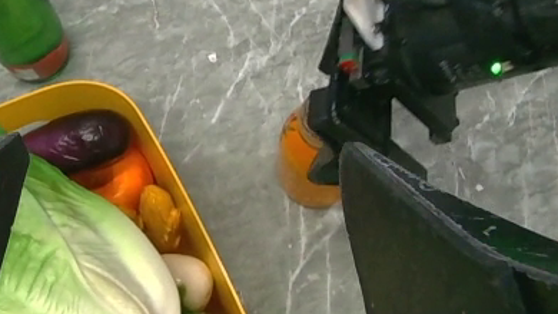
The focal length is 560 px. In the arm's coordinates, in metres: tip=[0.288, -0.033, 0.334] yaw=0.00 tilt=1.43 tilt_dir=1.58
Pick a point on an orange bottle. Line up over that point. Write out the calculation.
Orange bottle: pixel (298, 149)
Spot straight below the gripper: (221, 307)
Error right in the picture ≈ 0.056 m
Error up in the picture ≈ 0.105 m
Picture right, in the arm's axes = (cos(yaw), sin(yaw)) = (cos(0.00), sin(0.00)) = (1.000, 0.000)
Picture up, in the arm's axes = (-sin(yaw), cos(yaw)) = (0.000, 1.000)
Move = error right * picture right + error up * picture up = 0.056 * (1.000, 0.000) + 0.105 * (0.000, 1.000) = (0.056, 0.105) m
New position = tip + move = (0.288, -0.033) + (0.056, 0.105) = (0.344, 0.072) m
Distance to move = sqrt(0.056^2 + 0.105^2) = 0.119 m
Already lined up (within 0.02 m)? 0.119 >= 0.02, so no
